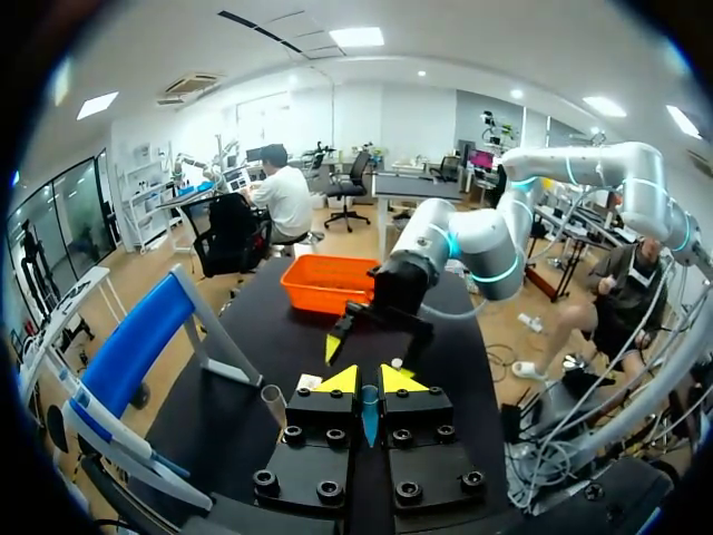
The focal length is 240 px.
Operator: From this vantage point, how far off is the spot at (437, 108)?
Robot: 3853 mm
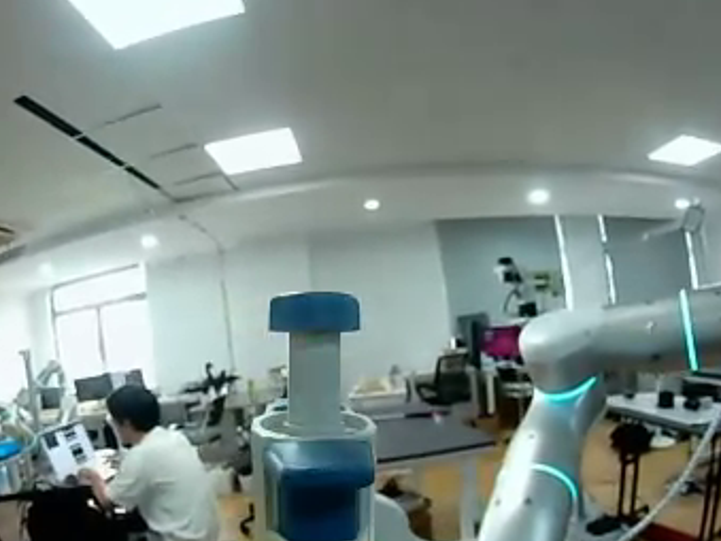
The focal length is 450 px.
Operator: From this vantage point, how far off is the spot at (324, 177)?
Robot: 3841 mm
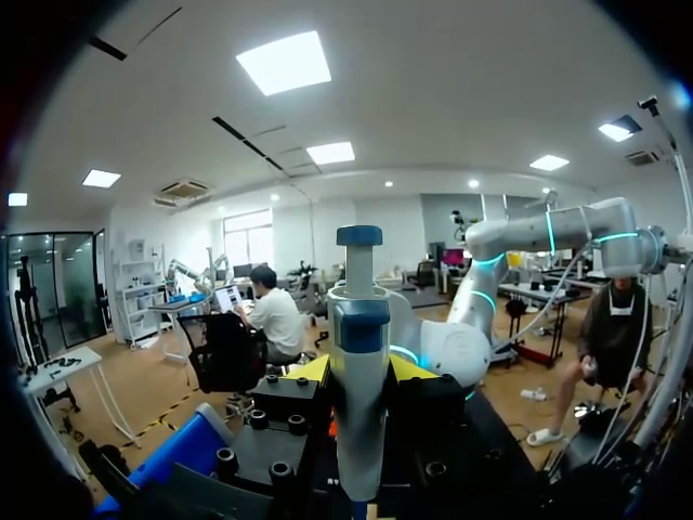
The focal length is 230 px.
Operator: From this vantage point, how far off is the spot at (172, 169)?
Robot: 2193 mm
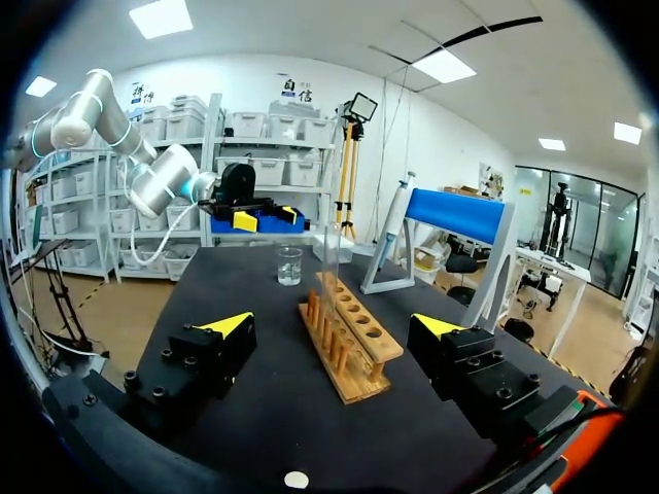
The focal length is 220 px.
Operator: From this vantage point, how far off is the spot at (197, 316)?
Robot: 349 mm
